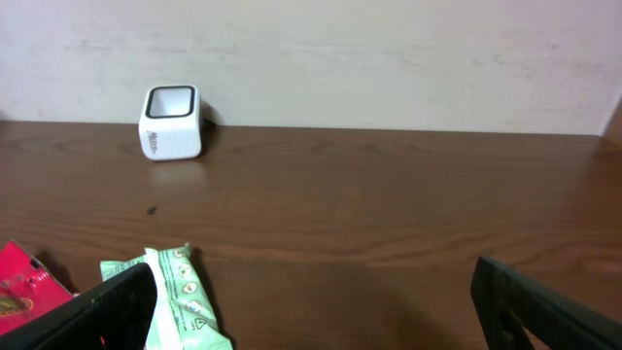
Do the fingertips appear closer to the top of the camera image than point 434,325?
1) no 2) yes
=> 2)
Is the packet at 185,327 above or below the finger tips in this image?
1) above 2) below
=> 2)
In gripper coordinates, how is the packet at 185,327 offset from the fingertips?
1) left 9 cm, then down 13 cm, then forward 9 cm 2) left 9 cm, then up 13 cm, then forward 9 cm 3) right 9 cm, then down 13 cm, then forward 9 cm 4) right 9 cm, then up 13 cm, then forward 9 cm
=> 1)
